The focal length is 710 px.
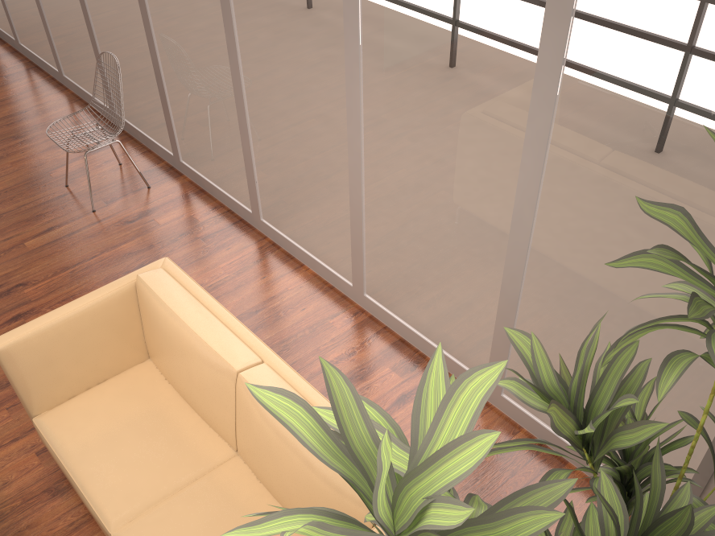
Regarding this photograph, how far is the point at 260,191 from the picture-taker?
4536mm

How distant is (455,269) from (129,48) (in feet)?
10.3

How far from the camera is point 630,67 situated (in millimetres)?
2269

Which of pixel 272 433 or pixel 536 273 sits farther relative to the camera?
pixel 536 273

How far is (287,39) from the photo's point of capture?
3602 millimetres

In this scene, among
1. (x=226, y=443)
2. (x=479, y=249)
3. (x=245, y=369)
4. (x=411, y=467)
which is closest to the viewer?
(x=411, y=467)

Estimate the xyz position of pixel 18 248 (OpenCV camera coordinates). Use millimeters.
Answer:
(-2269, -133, 4723)

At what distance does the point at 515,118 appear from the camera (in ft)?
8.85

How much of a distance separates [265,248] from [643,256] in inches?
123

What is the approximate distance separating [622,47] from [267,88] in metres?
2.13

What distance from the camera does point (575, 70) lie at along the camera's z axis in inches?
95.4

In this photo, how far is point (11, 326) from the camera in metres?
4.12

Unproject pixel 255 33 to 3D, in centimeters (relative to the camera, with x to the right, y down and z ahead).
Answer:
(-53, -120, 380)

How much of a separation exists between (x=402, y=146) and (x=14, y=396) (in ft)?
7.91

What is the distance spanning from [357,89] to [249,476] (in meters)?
1.78

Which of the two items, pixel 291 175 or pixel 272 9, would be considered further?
pixel 291 175

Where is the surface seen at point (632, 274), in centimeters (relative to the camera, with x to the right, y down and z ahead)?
(98, 3, 258)

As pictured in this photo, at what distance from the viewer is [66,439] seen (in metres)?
2.93

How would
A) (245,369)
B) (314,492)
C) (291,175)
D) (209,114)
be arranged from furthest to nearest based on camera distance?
(209,114), (291,175), (245,369), (314,492)

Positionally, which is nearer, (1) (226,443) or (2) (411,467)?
(2) (411,467)

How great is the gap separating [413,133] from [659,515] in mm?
2064

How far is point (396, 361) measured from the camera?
3834mm

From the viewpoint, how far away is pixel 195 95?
15.3 ft
